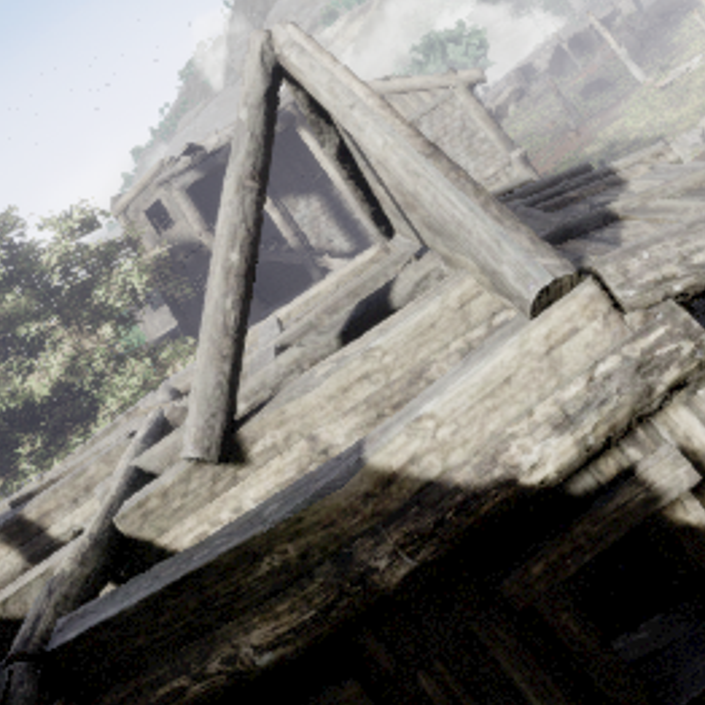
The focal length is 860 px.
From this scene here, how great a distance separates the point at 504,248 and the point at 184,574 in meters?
2.99

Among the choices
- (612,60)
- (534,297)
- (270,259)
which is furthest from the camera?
(612,60)

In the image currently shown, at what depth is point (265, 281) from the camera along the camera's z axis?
98.7 feet

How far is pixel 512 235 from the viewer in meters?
6.07

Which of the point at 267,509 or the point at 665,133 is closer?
the point at 267,509

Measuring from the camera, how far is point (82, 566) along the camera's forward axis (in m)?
7.53

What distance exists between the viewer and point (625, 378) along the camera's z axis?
578cm

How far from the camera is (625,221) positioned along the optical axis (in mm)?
7789

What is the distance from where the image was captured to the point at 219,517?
27.6ft

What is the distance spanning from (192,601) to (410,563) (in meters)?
1.42

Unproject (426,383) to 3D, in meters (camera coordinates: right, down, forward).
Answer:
(0.59, 0.21, 8.28)

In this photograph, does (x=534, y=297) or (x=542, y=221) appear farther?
(x=542, y=221)

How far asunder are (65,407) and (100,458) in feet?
31.6

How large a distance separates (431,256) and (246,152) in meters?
2.43

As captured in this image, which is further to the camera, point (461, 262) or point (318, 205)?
point (318, 205)

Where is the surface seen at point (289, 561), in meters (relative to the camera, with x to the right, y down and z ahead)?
(-0.46, 1.27, 5.97)

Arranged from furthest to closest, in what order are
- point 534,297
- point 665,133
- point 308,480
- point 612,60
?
1. point 612,60
2. point 665,133
3. point 308,480
4. point 534,297

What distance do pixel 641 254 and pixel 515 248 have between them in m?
0.73

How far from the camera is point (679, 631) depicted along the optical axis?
27.0 feet

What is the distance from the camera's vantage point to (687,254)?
580 centimetres

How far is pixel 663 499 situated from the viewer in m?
5.88

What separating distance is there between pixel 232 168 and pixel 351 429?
9.46 ft

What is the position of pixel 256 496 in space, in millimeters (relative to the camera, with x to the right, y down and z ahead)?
(-940, 1259, 8380)
